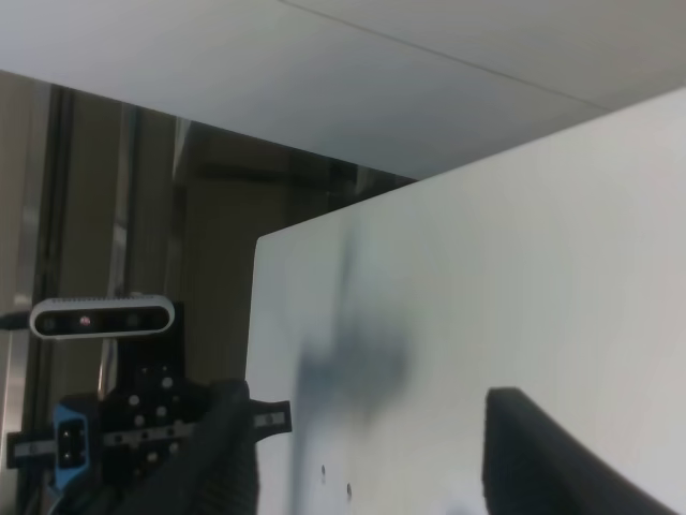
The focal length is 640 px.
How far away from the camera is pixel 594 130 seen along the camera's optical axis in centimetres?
25.6

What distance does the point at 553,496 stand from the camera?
88mm

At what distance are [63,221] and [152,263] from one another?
0.15 metres

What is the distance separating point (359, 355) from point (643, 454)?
25.3 centimetres

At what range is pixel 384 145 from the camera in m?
0.65

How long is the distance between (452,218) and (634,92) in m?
0.21

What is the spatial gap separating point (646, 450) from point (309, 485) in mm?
347

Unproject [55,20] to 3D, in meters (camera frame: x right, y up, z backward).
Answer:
(-0.222, 0.187, -0.506)

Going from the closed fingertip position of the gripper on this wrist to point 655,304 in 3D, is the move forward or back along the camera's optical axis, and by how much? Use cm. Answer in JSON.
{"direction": "forward", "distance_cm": 9.6}

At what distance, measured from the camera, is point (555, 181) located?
276mm

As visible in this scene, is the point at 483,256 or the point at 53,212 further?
the point at 53,212

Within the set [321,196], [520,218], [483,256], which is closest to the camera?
[520,218]

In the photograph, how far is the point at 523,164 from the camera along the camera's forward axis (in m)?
0.30

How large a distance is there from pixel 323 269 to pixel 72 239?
2.001ft

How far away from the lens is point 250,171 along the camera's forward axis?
1.12m

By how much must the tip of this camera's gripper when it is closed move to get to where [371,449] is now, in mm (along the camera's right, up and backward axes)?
(14, -88, -290)

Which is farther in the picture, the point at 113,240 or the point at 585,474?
the point at 113,240

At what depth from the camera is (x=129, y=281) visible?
3.451 feet

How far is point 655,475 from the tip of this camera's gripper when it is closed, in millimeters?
134

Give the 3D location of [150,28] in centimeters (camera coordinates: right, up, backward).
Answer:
(-14.6, 17.8, -49.7)

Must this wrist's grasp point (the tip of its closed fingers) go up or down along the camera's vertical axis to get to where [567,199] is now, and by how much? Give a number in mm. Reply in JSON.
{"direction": "up", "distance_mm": 56}

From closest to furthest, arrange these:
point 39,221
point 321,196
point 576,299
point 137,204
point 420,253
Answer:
1. point 576,299
2. point 420,253
3. point 39,221
4. point 137,204
5. point 321,196

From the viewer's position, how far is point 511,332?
0.29 meters

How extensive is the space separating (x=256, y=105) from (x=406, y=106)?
5.68 inches

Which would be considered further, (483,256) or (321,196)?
(321,196)

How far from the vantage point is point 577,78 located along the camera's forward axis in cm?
46.2

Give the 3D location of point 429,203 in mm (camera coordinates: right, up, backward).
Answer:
(53, 35, -389)
